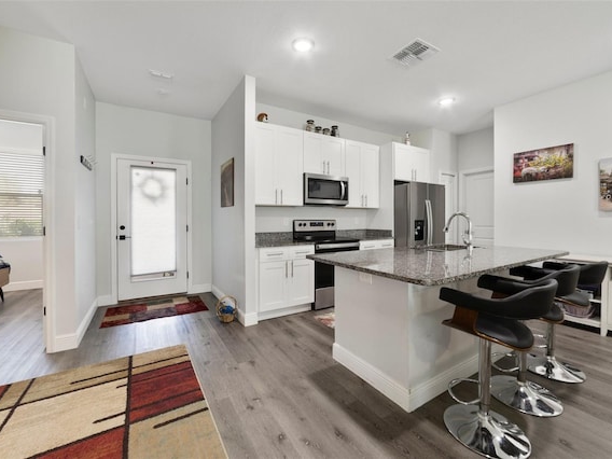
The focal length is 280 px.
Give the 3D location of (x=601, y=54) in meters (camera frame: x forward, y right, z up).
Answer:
(2.75, 2.99, 1.77)

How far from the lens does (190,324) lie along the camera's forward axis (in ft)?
10.8

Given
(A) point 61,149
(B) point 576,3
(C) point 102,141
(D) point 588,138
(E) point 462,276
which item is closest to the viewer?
(E) point 462,276

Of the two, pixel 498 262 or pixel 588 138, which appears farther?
pixel 588 138

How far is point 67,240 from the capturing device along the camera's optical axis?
2.72 meters

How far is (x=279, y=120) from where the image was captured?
165 inches

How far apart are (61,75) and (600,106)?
224 inches

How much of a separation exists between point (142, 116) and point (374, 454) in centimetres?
489

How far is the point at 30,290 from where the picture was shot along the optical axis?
15.8 feet

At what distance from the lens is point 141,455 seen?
1.47m

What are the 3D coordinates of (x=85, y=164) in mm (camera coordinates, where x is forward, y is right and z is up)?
(3189, -2425, 720)

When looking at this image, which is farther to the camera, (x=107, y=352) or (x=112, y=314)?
(x=112, y=314)

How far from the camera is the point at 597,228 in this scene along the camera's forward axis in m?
3.17

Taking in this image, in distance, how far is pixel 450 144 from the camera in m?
5.40

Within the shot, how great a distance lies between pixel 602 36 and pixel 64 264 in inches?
212

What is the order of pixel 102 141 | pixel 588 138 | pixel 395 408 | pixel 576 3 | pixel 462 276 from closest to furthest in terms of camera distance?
pixel 462 276, pixel 395 408, pixel 576 3, pixel 588 138, pixel 102 141

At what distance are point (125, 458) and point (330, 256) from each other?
5.25ft

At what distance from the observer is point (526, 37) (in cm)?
250

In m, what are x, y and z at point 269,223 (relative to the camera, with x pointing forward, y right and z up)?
(4.11, -0.51, 0.09)

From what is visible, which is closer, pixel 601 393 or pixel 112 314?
pixel 601 393

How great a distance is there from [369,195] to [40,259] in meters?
5.72

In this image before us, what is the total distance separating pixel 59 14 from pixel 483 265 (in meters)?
3.68

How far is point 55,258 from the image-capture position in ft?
8.78
